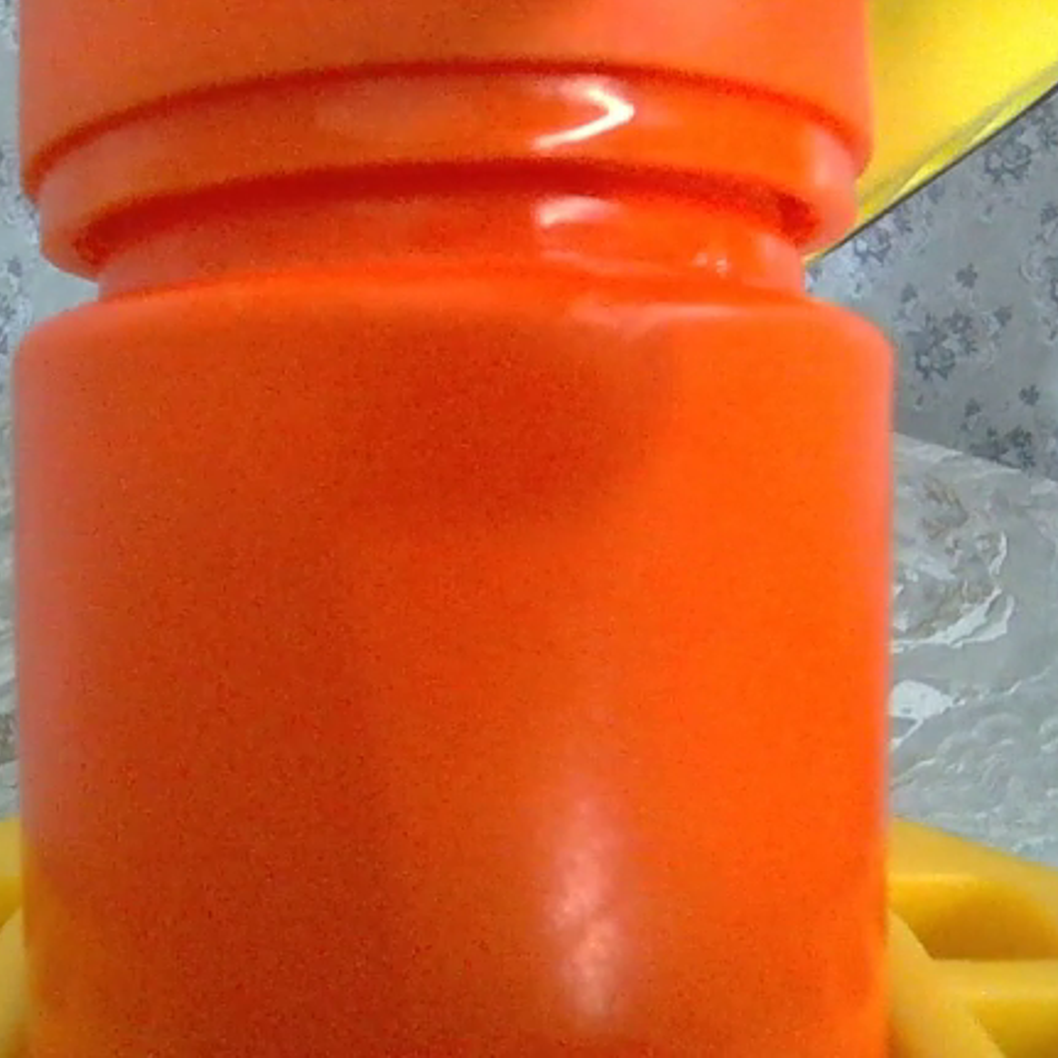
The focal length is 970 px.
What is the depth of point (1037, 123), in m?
0.535
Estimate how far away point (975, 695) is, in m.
0.405
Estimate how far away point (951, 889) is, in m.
0.068
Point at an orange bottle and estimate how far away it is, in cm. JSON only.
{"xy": [457, 445], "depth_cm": 4.6}
